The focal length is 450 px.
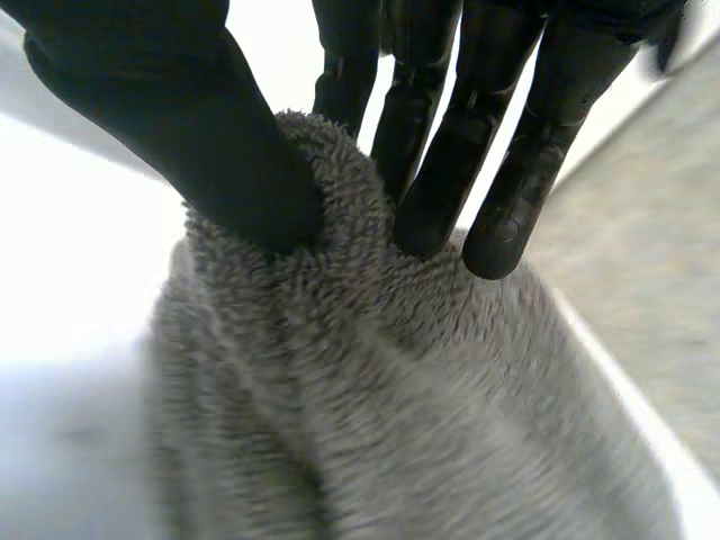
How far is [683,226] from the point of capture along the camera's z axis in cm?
64.8

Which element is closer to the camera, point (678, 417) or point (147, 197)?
point (147, 197)

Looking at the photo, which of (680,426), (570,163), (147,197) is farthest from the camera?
(570,163)

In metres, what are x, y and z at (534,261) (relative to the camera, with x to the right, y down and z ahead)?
(0.333, -0.009, 0.823)

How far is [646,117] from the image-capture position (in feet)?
2.468

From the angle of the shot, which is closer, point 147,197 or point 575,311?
point 147,197

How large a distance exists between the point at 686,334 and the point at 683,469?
7.13 inches

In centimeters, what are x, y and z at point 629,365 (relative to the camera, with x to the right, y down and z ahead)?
(39.8, 14.4, 63.9)

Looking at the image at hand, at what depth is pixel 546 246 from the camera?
2.680 feet

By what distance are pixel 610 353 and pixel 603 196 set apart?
27.5 cm

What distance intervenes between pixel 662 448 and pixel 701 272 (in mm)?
252

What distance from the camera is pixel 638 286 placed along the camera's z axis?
2.191 feet

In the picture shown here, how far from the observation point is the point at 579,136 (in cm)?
77.0

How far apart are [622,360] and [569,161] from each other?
364 millimetres

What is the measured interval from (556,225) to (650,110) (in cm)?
24.2

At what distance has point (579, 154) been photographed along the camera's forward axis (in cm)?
79.8

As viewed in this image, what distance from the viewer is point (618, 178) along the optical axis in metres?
0.754

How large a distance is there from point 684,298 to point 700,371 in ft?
0.335

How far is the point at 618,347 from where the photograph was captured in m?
0.660

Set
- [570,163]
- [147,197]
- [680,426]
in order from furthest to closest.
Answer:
[570,163], [680,426], [147,197]

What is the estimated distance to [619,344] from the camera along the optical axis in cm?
66.0

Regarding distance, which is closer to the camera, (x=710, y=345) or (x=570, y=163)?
(x=710, y=345)

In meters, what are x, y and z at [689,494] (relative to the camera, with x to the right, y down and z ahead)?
(0.363, 0.249, 0.479)
